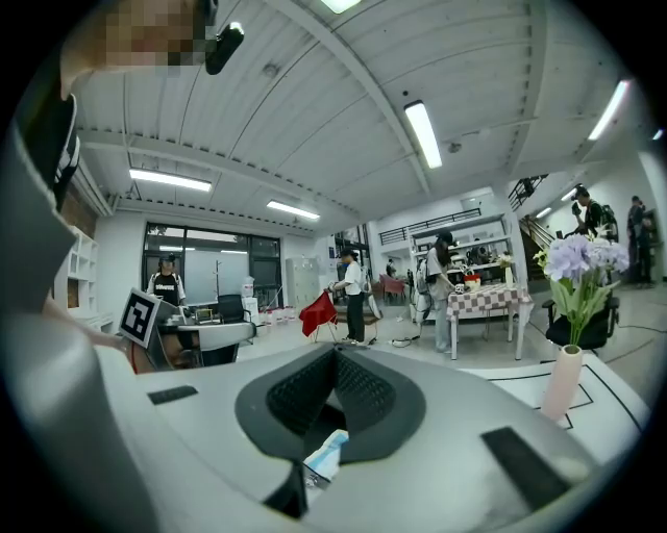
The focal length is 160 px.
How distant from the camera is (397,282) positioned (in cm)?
448.6

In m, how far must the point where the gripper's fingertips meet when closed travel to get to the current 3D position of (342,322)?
3.922

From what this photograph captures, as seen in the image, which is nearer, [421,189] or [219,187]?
[219,187]

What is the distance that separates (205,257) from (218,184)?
198.1 centimetres

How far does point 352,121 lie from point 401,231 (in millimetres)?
6180

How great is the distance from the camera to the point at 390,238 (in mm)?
7178

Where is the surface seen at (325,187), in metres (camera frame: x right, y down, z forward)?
(-0.139, -1.509, 2.954)

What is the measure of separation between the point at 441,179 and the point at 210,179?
4.462 metres

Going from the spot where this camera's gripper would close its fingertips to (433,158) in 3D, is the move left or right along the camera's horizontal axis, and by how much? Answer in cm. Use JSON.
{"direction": "right", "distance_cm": 136.9}

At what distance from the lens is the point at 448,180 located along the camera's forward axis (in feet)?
8.930

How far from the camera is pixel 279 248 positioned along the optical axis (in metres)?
4.828

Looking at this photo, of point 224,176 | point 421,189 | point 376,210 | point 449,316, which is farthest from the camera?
point 376,210

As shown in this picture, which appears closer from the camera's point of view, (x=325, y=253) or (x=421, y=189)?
(x=421, y=189)

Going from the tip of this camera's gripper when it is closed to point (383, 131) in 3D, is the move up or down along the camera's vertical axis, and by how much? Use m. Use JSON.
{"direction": "up", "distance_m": 1.802}

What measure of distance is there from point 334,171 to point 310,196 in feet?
2.405

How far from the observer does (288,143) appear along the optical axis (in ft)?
5.805

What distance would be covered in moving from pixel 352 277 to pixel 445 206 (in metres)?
6.972

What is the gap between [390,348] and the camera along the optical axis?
2127 millimetres

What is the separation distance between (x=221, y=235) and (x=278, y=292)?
7.709 feet

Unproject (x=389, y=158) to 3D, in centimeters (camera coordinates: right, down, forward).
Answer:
(92.0, -170.6, 220.0)

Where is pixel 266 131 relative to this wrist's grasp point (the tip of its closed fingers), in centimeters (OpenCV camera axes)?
(-81.4, -168.7, 141.4)

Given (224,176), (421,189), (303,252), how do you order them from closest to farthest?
1. (224,176)
2. (421,189)
3. (303,252)

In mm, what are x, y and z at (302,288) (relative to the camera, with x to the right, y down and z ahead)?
(-852, 727, 4394)

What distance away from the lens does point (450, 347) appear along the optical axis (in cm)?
162.9

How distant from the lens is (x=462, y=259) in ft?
8.007

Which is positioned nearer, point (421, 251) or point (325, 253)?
point (421, 251)

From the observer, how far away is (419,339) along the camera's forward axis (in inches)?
86.71
